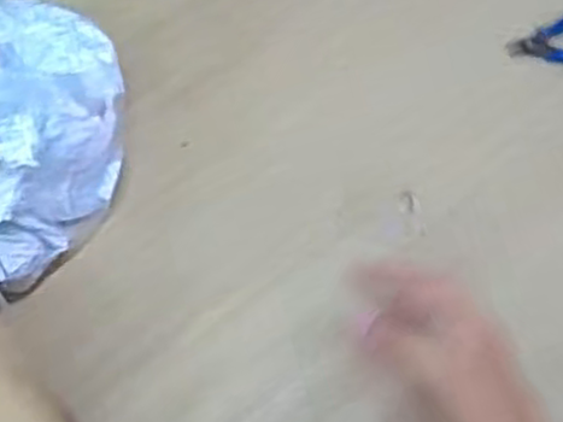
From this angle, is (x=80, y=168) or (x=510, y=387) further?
(x=80, y=168)

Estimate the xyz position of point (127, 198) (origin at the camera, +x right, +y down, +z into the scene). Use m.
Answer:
(-0.116, -0.010, 0.654)

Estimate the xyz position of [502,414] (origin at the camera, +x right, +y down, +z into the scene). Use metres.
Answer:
(0.115, 0.105, 0.461)

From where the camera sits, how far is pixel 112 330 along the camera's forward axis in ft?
2.001

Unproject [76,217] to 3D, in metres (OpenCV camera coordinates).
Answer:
(-0.147, 0.004, 0.628)

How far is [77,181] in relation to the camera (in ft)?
2.045

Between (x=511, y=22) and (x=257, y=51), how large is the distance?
236 mm

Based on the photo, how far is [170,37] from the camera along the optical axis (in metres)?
0.728

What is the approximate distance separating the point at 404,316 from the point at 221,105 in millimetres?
279

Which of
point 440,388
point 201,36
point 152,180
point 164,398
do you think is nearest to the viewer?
point 440,388

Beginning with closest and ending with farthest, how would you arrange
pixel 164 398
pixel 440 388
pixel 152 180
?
1. pixel 440 388
2. pixel 164 398
3. pixel 152 180

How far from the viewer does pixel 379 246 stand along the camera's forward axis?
2.147ft

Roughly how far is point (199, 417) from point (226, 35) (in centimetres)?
32.0

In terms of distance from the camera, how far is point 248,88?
2.330 ft

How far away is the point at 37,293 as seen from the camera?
61.3cm

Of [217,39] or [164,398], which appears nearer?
[164,398]

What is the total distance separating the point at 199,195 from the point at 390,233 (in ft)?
0.484

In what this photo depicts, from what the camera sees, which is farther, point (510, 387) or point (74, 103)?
point (74, 103)

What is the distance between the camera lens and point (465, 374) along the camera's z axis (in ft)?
1.521

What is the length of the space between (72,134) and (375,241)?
236 mm

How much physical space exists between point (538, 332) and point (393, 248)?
0.118 metres

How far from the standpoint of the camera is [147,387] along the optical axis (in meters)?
0.596

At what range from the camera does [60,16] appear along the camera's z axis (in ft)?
2.130
